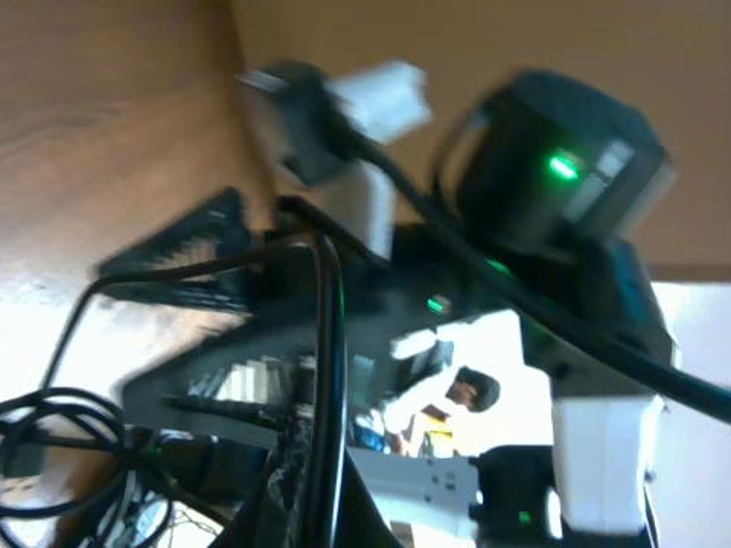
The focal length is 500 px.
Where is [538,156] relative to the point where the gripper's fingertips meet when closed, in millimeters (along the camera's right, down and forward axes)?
(75, -79, 101)

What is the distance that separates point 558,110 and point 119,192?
0.470 m

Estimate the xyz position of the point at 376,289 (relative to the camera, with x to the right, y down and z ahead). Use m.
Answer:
(0.004, 0.006, 0.177)

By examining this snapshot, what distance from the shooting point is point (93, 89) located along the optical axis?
48.4 centimetres

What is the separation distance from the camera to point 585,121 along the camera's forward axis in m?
0.195

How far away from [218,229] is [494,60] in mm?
632

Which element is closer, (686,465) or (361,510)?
(361,510)

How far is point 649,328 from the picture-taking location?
240 mm

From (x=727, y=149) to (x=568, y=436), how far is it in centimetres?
59.8

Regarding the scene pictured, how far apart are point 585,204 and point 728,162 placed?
0.674m

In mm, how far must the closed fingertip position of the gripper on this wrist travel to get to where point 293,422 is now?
79

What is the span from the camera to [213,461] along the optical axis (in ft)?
1.595

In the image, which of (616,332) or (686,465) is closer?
(616,332)

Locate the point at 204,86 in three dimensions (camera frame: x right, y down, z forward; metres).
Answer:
(-0.232, -0.271, 0.693)

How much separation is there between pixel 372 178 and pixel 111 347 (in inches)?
16.75

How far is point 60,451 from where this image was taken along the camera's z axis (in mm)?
427

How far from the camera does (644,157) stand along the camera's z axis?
0.650 ft

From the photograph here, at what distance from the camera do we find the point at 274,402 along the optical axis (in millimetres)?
173

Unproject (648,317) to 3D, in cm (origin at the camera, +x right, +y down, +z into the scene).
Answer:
(13.1, 2.0, 24.3)

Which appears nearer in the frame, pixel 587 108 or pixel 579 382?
pixel 587 108

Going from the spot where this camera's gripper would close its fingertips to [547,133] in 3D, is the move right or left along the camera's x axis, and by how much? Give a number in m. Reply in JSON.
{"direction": "right", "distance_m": 0.077}

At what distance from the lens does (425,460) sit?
46.6 centimetres

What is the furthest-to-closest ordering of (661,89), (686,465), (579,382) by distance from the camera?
(686,465) > (661,89) > (579,382)

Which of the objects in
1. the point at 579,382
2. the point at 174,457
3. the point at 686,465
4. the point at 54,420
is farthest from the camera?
the point at 686,465

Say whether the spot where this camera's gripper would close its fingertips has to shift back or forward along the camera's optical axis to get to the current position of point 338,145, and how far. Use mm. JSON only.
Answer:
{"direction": "forward", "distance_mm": 84}

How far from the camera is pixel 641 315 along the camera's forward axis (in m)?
0.242

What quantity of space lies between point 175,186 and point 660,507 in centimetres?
344.0
